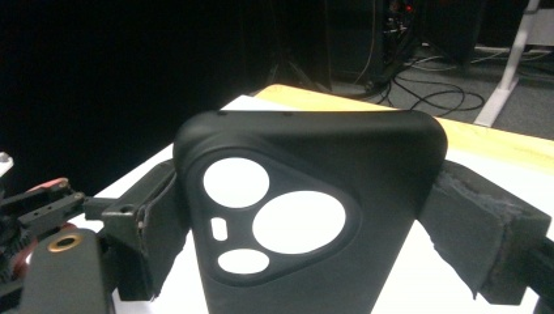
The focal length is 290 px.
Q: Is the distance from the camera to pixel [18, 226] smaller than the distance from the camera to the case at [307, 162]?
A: No
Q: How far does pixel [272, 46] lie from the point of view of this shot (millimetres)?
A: 1480 mm
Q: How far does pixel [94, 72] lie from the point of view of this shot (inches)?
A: 34.3 in
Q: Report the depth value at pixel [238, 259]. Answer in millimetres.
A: 92 mm
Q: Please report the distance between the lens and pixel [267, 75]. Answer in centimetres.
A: 158.5 cm
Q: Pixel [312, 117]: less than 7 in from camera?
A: Yes
